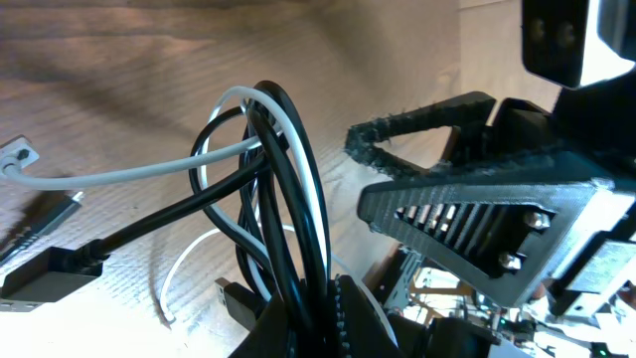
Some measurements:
1. Which one is deeper in the image, point [519, 92] or point [228, 78]?
A) point [228, 78] B) point [519, 92]
B) point [519, 92]
2. In this picture, how far from the camera is point [365, 285]?
A) 194mm B) 752mm C) 304mm D) 478mm
D) 478mm
3. how far away is point [248, 172] from the camera in this shot
A) 89mm B) 156mm
A) 89mm
4. Is it the case that point [210, 168] lies farther from the camera than point [320, 157]?
A) Yes B) No
B) No
5. Distance of point [556, 174] from the lens?
A) 66mm B) 109mm C) 39mm
B) 109mm
